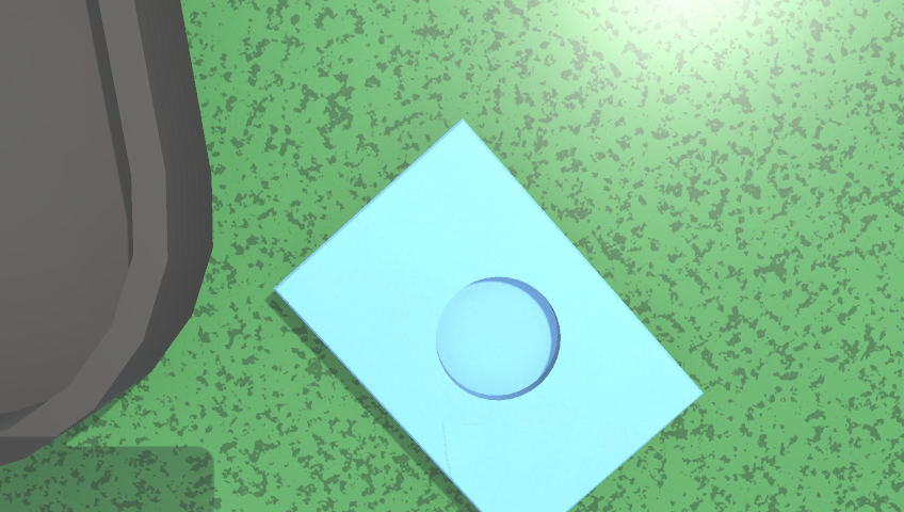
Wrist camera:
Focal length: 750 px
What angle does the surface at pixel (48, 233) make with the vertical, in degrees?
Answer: About 90 deg
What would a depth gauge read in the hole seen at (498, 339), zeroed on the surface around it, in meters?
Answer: About 0.004 metres
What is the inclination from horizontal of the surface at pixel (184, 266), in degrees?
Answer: About 90 deg
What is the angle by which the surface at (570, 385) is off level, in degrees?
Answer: About 0 deg
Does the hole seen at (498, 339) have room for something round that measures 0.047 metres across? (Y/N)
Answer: N
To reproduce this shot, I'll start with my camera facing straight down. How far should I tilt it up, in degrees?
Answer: About 5 deg
